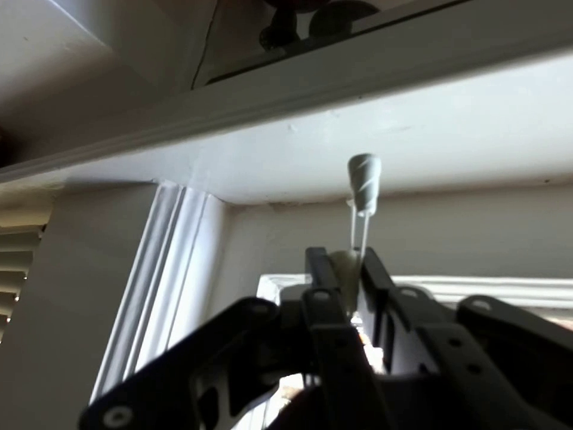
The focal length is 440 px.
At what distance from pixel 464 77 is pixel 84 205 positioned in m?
0.282

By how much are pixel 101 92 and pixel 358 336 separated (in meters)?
0.314

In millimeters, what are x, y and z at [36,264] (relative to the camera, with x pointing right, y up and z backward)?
(-198, -39, -337)

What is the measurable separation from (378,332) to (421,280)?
0.305ft

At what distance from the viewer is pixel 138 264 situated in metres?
0.270

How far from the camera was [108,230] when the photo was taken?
0.300 m

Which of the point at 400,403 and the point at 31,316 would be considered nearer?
the point at 400,403

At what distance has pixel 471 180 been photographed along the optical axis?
0.220 metres

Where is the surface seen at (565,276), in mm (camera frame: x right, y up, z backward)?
(119, -26, -193)

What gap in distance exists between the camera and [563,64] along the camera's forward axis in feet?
0.486

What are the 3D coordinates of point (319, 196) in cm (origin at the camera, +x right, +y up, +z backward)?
(2.0, 1.1, -27.0)

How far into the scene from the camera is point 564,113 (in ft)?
0.550

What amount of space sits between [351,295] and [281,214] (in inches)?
5.29

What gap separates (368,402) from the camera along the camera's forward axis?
7.9 cm

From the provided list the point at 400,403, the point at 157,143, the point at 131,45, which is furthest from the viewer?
the point at 131,45

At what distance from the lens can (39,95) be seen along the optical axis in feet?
1.171

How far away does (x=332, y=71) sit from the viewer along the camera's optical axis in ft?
0.784

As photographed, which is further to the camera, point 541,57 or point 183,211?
point 183,211

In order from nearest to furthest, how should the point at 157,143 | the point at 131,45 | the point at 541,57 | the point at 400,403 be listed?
1. the point at 400,403
2. the point at 541,57
3. the point at 157,143
4. the point at 131,45

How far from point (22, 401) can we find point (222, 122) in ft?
0.729

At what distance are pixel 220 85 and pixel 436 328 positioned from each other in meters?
0.242

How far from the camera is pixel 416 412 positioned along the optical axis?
3.45 inches

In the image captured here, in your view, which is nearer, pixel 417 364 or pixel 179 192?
pixel 417 364
